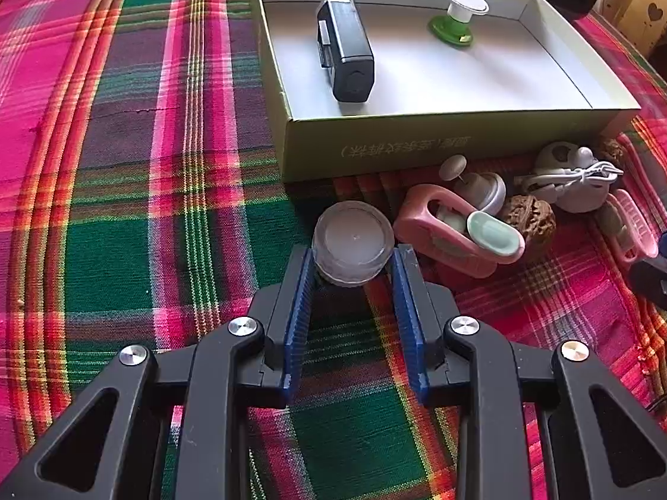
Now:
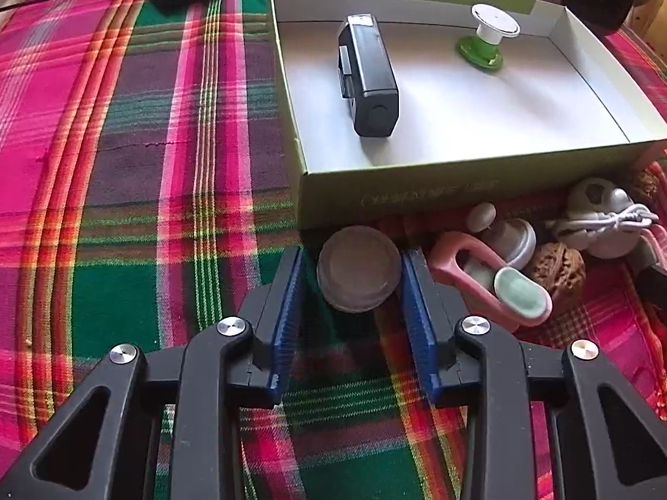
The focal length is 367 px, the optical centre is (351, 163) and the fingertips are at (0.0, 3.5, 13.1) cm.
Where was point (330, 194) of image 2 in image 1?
[313, 147]
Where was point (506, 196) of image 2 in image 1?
[476, 156]
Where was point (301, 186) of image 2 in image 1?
[286, 135]
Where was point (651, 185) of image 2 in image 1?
[617, 149]
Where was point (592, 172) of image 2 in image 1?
[559, 137]
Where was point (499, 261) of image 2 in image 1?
[470, 208]
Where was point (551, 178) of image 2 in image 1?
[520, 139]
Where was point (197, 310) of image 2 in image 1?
[187, 258]
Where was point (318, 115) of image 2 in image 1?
[300, 82]
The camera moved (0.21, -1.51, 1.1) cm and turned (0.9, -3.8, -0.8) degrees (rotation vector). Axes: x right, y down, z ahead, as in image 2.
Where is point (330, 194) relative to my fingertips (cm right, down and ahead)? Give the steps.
Match in image 1: (313, 147)
Lens distortion: small
With the camera's turn undone = (313, 147) rotated by (-0.9, 3.8, 0.8) degrees = (338, 152)
Shift in y = 152 − 194 = -42 px
Pixels from centre = 152 − 163 = -11 px
Depth = (focal length × move down − pixels from centre × move ahead) / shift = (367 × (-1.51) − (-11) × 1.1) / (-42) = (-554.17 − (-12.1)) / (-42) = -542.07 / (-42) = 12.9 cm
Right of the camera = (x − centre x) × depth / focal length = (330 − 351) × 12.9 / 367 = -0.7 cm
Down from the camera = (y − centre y) × depth / focal length = (194 − 163) × 12.9 / 367 = 1.1 cm
Offset = (right, down, depth) − fingertips = (-0.7, 1.1, 12.9) − (0.0, 3.5, 13.1) = (-0.7, -2.4, -0.2) cm
Is that point where the fingertips would close? no
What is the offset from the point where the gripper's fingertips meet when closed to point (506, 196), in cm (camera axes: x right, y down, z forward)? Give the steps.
Match in image 1: (476, 156)
Lens distortion: too large to triangulate
Depth ≈ 15.8 cm
Right of the camera ≈ 7.1 cm
Down from the camera ≈ 1.5 cm
Offset = (right, down, depth) − fingertips = (7.1, 1.5, 15.8) − (0.0, 3.5, 13.1) = (7.1, -2.0, 2.7) cm
Is that point where the fingertips would close? no
